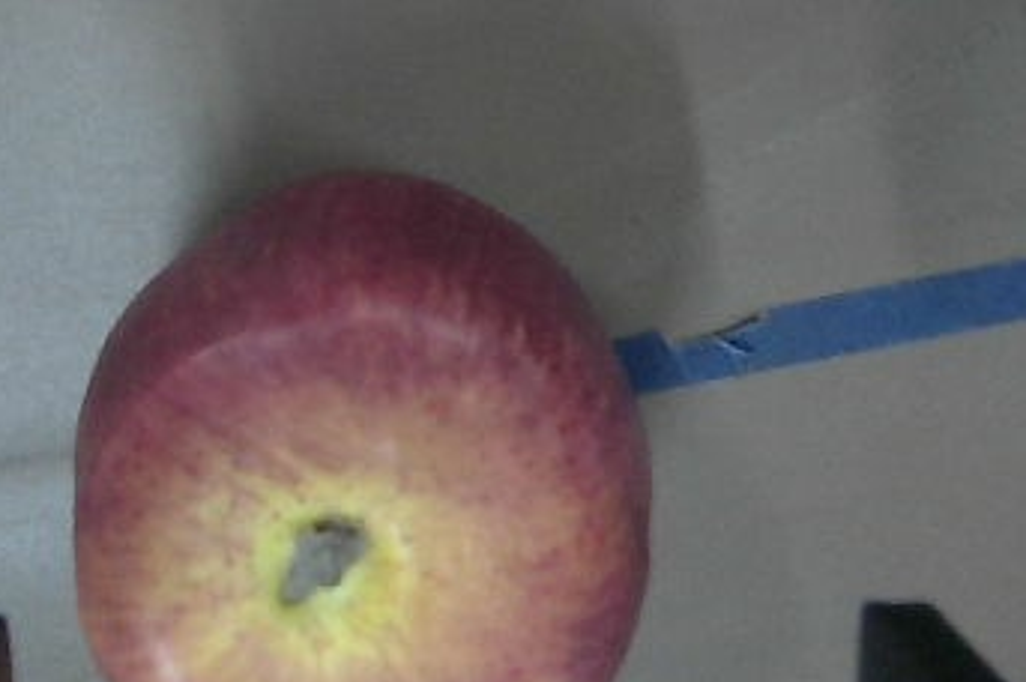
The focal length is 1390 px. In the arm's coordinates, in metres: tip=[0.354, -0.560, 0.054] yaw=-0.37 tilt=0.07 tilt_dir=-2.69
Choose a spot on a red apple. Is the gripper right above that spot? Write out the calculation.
Red apple: pixel (366, 501)
Spot straight below the gripper: (425, 641)
Offset right in the image: about -0.007 m
Offset up in the image: about 0.020 m
Image right, in the arm's axes = (cos(yaw), sin(yaw)) = (cos(-0.37), sin(-0.37)) = (0.932, -0.362)
Image up, in the arm's axes = (-sin(yaw), cos(yaw)) = (0.362, 0.932)
Move = offset right * image right + offset up * image up = -0.007 * (0.932, -0.362) + 0.020 * (0.362, 0.932) = (0.001, 0.021) m
Goal = tip + move = (0.354, -0.560) + (0.001, 0.021) = (0.355, -0.539) m
Distance to move = sqrt(0.001^2 + 0.021^2) = 0.021 m
Lined up (within 0.02 m)? 0.021 >= 0.02, so no
